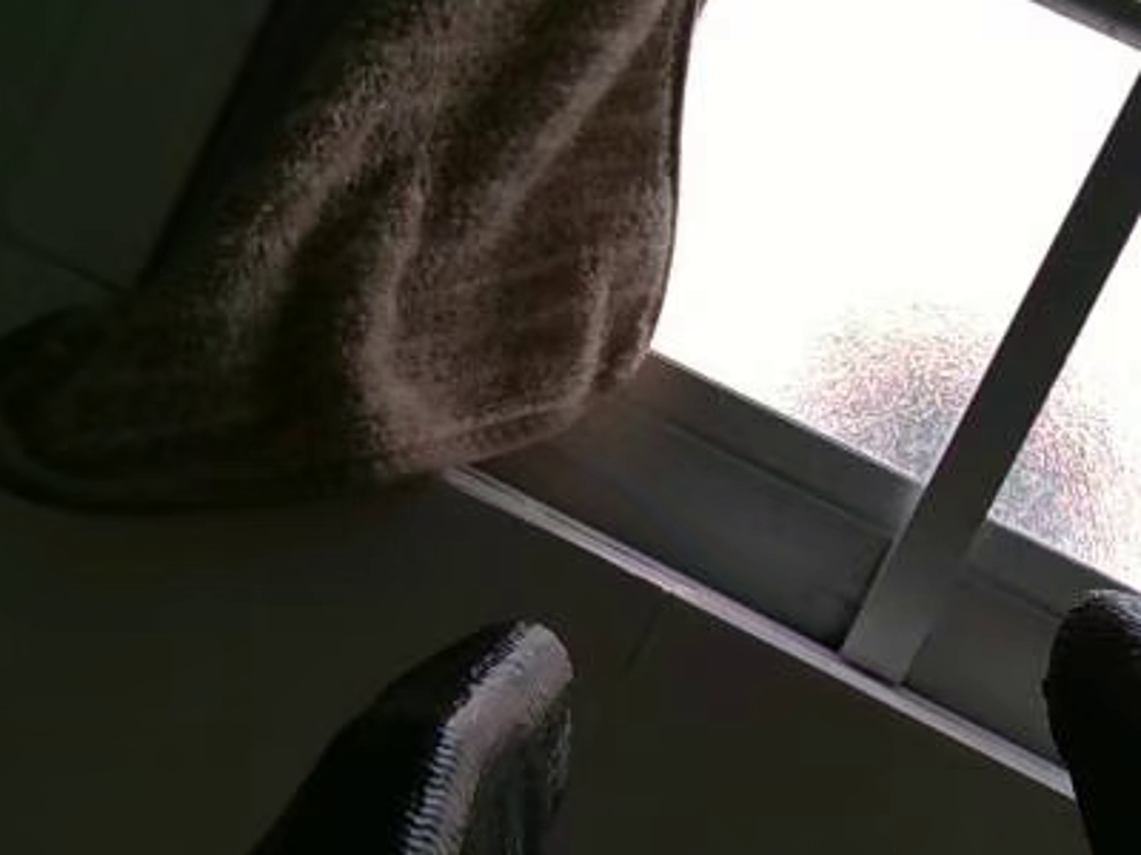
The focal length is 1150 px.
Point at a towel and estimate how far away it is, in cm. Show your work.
Position in the image: (363, 215)
Edges: (235, 86), (612, 387)
Apparent span = √((612 − 235)² + (387 − 86)²) = 482 px
Physical span ≈ 12.1 cm
Depth = focal length × physical span / apparent span = 1150 × 12.1 / 482 = 28.9 cm
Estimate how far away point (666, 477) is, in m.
0.356
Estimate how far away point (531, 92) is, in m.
0.293
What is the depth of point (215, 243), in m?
0.243
